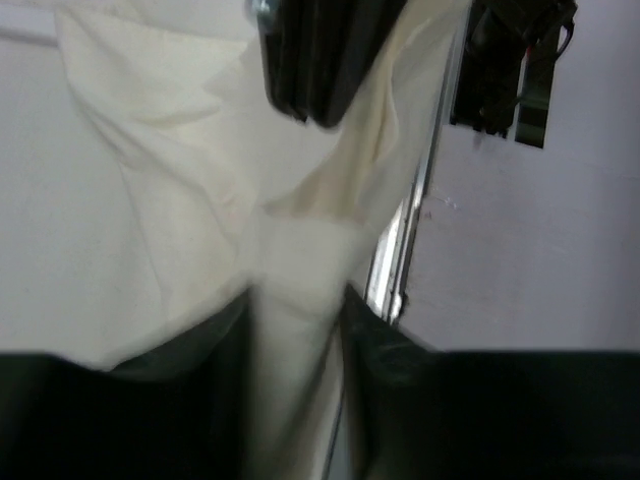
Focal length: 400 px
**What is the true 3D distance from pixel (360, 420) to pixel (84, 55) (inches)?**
about 19.5 inches

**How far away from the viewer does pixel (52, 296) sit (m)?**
about 0.420 meters

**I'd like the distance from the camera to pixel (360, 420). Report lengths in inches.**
about 3.4 inches

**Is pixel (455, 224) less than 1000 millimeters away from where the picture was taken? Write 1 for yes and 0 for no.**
1

